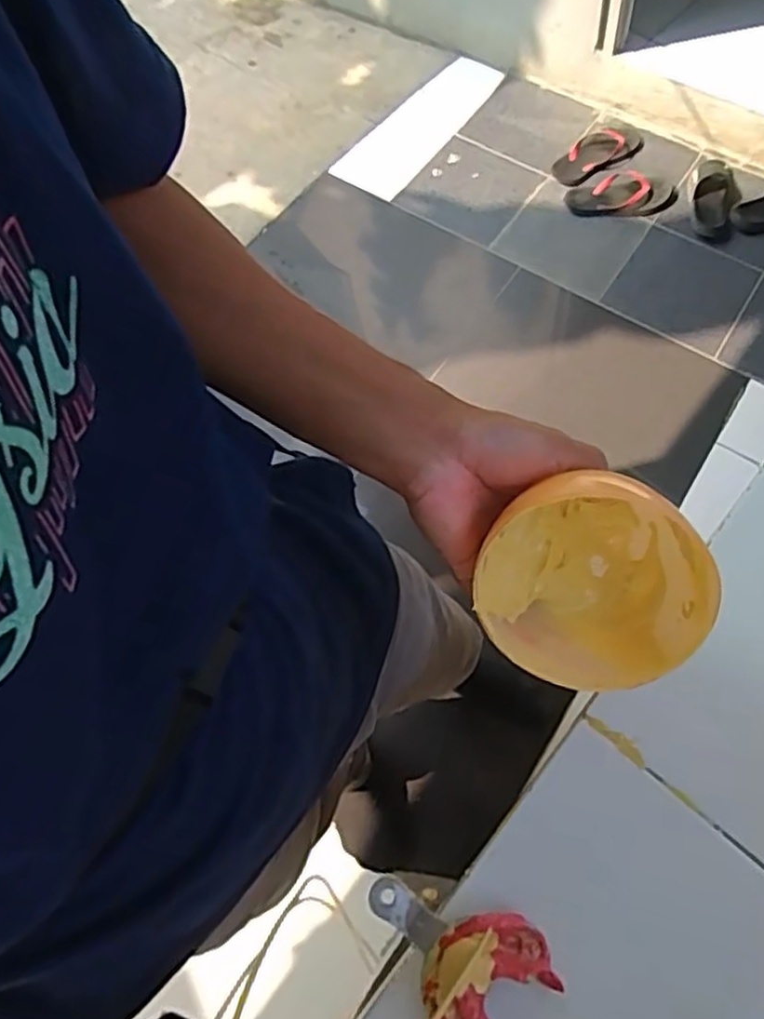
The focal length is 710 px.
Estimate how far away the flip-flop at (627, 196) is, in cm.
180.1
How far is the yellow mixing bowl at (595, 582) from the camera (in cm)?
39.3
